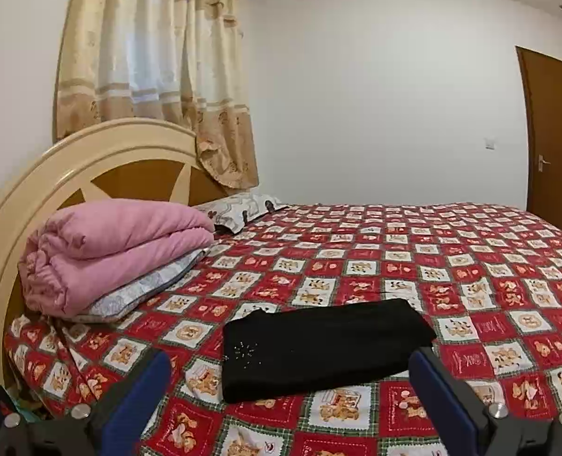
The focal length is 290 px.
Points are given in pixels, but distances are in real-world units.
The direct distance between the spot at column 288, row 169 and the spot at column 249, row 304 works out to 2.0 m.
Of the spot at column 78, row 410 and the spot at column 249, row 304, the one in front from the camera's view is the spot at column 78, row 410.
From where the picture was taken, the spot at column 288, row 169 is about 2.4 m away.
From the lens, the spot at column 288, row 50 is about 2.2 m away.
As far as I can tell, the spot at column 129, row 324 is 0.5 m from the camera.
